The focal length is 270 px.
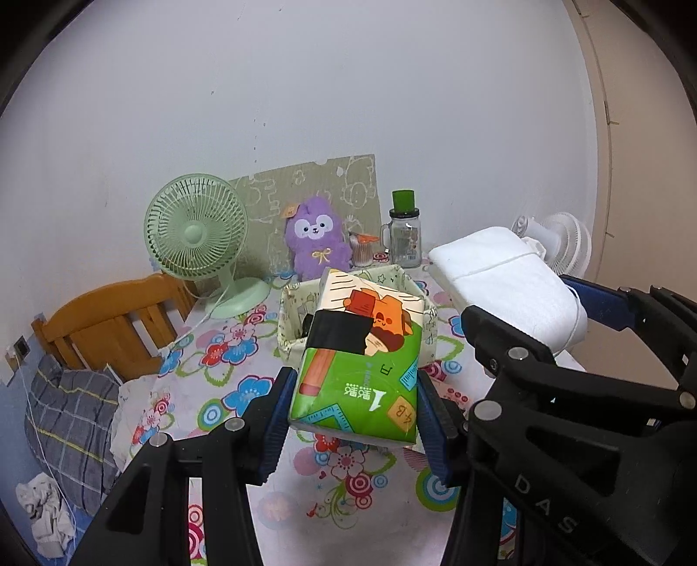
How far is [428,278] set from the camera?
1.944 feet

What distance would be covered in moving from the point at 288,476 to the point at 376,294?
9.77 inches

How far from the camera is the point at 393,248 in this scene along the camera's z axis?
0.64 m

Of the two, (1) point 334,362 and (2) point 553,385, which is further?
(1) point 334,362

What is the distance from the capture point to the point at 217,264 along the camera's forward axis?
1.589 ft

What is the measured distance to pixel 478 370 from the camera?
0.34 m

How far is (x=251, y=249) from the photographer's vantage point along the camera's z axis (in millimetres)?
686

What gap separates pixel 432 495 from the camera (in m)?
0.21

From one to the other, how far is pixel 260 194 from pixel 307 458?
60.7cm

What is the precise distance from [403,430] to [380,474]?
0.20 meters

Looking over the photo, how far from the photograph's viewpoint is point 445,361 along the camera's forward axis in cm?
36.8

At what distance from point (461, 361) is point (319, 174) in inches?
21.64

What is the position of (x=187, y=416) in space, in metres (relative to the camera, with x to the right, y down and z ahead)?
(-0.249, 0.170, 0.328)

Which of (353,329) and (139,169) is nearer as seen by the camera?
(353,329)

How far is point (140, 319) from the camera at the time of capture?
665 mm

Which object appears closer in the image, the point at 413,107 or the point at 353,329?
the point at 353,329

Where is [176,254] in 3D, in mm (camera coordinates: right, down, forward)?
(-337, -96, 431)

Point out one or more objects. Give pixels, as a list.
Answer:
- cream fabric basket (429, 325)
- wooden bed headboard (109, 322)
